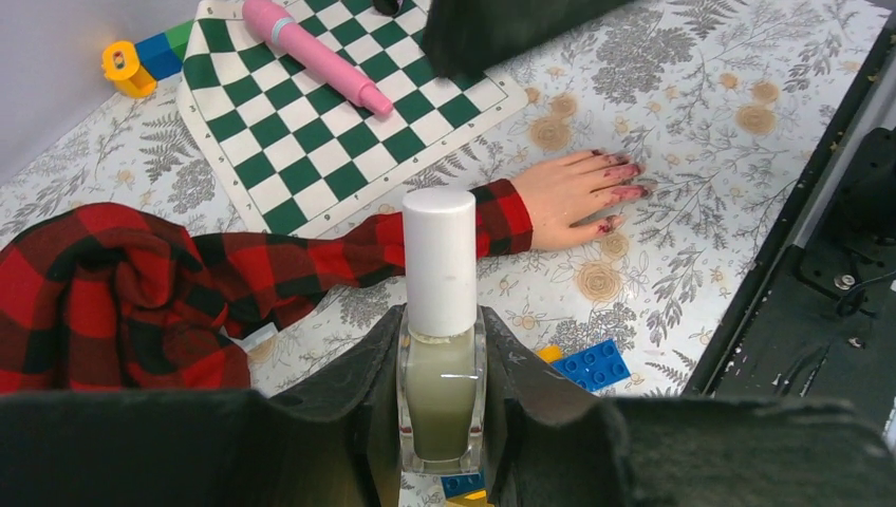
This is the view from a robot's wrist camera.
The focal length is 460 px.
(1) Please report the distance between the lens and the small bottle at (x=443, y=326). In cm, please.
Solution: 9.7
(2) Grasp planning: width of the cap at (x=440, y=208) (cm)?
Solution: 1.5
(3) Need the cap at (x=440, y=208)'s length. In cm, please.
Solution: 3.1
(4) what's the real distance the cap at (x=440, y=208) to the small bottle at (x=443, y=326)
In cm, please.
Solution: 2.6
